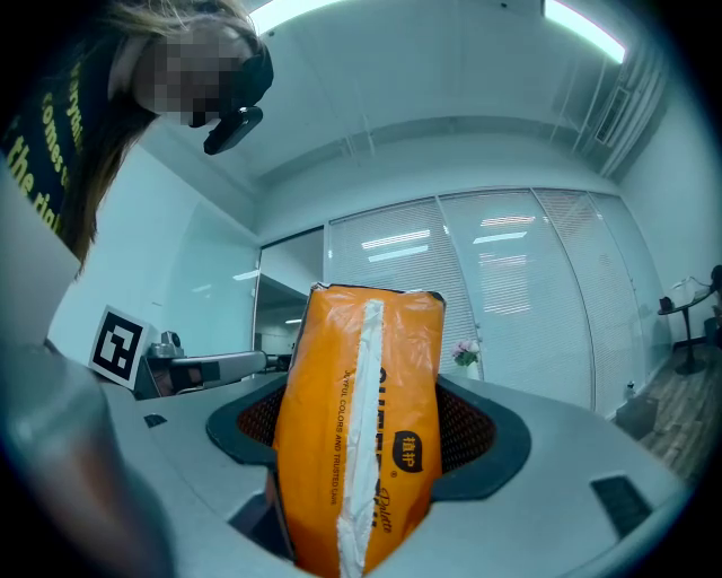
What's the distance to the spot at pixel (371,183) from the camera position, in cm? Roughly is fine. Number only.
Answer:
161
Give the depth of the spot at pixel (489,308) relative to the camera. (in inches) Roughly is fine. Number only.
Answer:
41
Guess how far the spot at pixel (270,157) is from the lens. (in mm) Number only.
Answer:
1634
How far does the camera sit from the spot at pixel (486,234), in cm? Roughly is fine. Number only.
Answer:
118
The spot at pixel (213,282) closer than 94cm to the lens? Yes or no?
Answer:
no
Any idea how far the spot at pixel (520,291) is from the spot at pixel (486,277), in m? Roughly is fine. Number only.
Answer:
0.29
